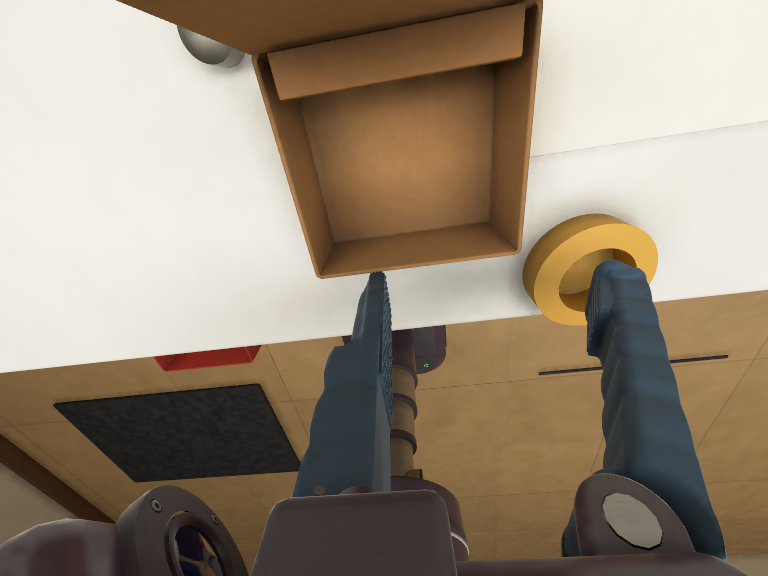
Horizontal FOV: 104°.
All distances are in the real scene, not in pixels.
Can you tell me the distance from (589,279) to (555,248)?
0.07 meters

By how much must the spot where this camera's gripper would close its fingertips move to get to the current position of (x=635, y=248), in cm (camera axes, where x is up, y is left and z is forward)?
(3.3, -17.9, 1.3)

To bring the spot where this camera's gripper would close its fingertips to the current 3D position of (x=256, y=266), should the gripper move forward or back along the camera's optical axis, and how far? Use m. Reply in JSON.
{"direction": "forward", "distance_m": 0.055}

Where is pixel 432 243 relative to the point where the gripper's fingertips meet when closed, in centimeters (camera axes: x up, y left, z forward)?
(3.5, -3.1, 0.8)

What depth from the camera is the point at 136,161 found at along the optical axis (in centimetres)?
21.6

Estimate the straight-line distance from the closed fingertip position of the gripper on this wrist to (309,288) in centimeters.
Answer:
9.6

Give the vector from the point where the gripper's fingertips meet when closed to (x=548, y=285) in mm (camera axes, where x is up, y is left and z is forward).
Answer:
(6, -125, 30)

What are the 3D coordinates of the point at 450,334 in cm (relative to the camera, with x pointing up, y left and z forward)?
(-22.4, -32.0, 144.0)

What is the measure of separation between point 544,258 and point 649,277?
0.276ft

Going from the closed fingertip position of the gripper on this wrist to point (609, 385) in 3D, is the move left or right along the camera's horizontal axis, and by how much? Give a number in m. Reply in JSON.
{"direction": "right", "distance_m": 0.088}

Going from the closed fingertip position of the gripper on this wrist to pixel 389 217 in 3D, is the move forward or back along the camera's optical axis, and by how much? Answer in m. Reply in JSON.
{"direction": "forward", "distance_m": 0.028}

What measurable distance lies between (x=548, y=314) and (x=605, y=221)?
0.08 m

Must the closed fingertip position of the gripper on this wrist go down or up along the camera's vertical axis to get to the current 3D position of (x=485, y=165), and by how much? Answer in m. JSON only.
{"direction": "up", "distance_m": 0.091}

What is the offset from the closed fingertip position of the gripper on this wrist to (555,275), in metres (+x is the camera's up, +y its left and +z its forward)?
(0.014, -0.128, 0.025)

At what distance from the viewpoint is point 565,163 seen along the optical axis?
21.3cm

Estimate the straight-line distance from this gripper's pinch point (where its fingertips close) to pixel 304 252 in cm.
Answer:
9.1

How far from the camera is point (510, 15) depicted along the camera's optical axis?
0.403ft

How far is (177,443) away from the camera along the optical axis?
1886 mm

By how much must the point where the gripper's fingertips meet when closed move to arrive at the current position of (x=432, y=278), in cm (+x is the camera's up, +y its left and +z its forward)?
(1.2, -3.9, 5.8)

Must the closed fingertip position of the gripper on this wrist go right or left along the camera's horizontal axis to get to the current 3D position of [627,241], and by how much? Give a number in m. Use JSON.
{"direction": "right", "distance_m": 0.171}
